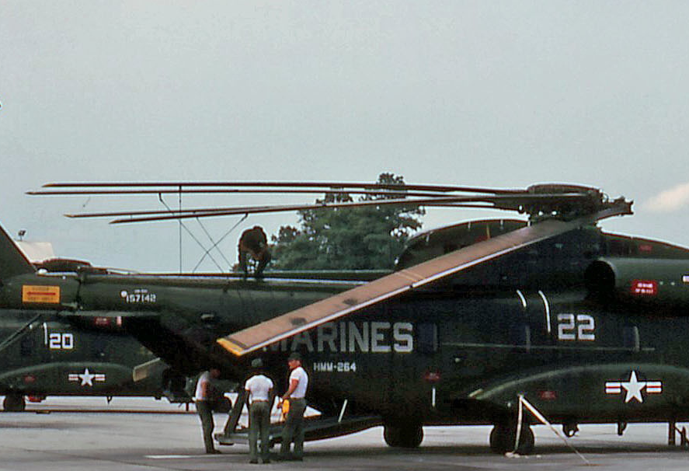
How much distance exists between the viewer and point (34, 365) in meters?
35.0

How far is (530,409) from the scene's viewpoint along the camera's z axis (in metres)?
21.0

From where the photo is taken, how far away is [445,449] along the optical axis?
23.0m

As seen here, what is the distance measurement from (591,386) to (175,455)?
267 inches

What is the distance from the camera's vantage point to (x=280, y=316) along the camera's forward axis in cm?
2040

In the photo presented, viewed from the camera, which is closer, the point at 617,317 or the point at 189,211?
the point at 189,211

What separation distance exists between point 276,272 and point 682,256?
6.93 meters

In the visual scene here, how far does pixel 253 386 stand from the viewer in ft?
63.6

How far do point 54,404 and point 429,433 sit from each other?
2122 centimetres

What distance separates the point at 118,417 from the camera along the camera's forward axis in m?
35.5

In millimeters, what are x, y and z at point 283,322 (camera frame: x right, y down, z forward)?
(-878, 1251, 19045)

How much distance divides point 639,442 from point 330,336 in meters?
8.02

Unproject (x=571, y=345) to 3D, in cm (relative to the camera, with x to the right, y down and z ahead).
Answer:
(372, 181, 2192)

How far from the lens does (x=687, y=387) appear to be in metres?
22.2

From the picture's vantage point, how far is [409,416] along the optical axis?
21571 mm

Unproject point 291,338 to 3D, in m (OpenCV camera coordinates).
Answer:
(-0.82, 1.59, 20.54)

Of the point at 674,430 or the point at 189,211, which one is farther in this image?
the point at 674,430

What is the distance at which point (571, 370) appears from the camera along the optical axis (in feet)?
71.0

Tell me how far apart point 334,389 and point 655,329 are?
5.63 metres

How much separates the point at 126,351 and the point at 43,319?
235 centimetres
